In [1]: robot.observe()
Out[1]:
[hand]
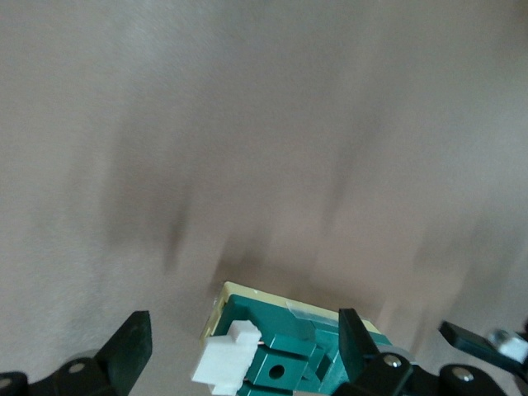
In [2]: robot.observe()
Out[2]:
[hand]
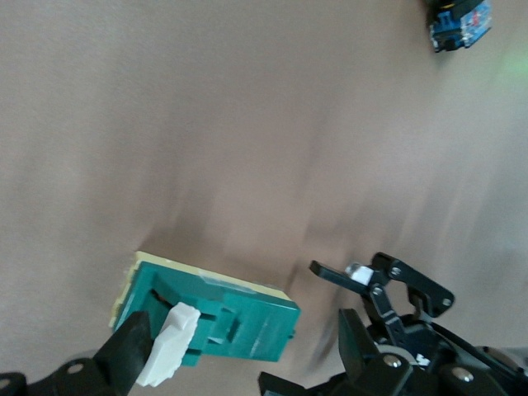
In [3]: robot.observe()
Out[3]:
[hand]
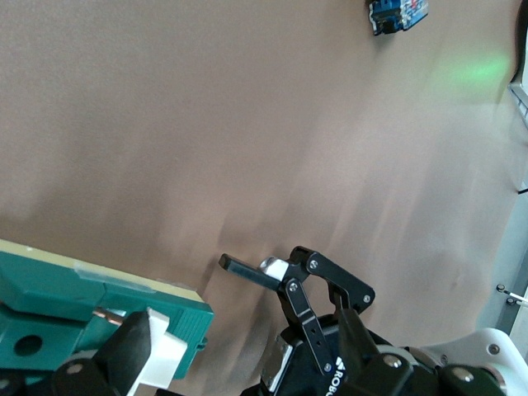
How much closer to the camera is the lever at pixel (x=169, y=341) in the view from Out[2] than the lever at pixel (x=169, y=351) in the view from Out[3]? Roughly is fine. 2 centimetres
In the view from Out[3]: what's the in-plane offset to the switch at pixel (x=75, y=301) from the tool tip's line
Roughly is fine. Left: 7 centimetres, then up: 2 centimetres
